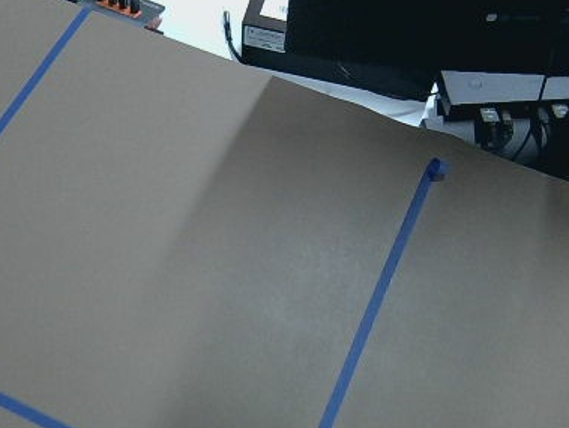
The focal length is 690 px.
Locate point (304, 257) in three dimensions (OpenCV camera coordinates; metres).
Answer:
(0.017, 0.039, 0.629)

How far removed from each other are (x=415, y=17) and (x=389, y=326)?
10.98 inches

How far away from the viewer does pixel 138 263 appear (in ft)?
2.014

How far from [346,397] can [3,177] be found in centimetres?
37.6

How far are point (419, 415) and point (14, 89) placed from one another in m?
0.499

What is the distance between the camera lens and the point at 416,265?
63.3cm

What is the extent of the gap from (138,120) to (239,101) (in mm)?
103

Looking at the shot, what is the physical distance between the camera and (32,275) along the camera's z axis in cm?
60.1

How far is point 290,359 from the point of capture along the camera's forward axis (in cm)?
58.2

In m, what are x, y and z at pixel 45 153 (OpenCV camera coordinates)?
(-0.231, -0.059, 0.662)

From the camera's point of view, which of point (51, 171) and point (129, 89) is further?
point (129, 89)

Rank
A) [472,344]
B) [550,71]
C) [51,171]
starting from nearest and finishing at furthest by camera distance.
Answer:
[472,344] < [51,171] < [550,71]

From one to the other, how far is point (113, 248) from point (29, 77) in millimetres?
218

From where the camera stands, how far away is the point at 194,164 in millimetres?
668

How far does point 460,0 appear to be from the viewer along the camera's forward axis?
63.2 centimetres

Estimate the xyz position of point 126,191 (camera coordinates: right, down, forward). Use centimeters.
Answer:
(-14.9, -2.1, 64.9)

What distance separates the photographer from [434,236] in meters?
0.648

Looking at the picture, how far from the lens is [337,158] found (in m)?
0.682

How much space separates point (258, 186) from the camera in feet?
2.169

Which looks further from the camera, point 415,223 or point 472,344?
point 415,223

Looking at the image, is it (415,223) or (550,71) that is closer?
(415,223)

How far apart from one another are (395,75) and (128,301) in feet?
1.390

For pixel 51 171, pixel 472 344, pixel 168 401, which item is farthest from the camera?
pixel 51 171
